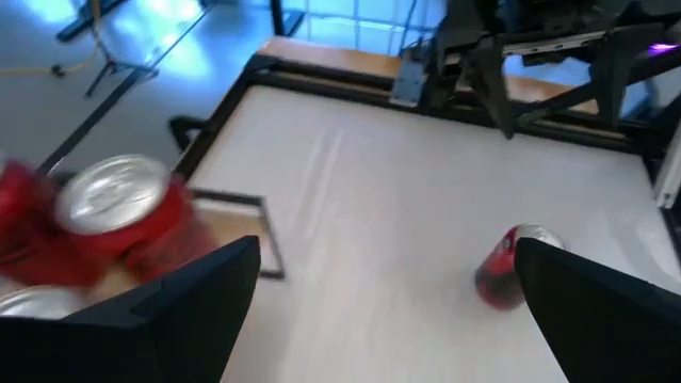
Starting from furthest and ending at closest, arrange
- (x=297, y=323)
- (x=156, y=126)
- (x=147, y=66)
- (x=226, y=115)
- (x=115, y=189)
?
(x=147, y=66) > (x=156, y=126) > (x=226, y=115) > (x=297, y=323) > (x=115, y=189)

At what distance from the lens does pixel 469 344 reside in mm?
400

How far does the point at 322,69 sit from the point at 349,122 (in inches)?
5.74

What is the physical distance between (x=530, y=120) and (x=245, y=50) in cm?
204.8

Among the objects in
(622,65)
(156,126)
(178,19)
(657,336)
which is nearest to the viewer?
(657,336)

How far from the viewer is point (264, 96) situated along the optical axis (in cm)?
65.8

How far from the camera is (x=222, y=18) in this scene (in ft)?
8.068

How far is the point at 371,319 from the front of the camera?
416mm

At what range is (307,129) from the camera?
608 mm

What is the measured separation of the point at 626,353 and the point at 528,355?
39.9cm

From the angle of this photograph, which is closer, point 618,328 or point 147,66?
point 618,328

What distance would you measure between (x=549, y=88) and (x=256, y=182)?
0.590 m

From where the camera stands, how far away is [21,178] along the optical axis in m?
0.208

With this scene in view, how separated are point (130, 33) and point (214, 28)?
0.556 metres

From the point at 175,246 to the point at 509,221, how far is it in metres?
0.455

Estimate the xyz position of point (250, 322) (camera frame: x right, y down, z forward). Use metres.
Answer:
(-0.107, 0.157, 0.412)

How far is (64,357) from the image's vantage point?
0.043 metres

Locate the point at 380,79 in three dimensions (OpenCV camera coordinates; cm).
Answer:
(7.9, -21.8, 67.4)

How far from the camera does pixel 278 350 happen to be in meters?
0.394

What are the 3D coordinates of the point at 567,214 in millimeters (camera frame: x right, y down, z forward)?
(341, 35, 510)

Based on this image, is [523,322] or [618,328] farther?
[523,322]

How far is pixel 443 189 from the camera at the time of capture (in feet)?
1.756
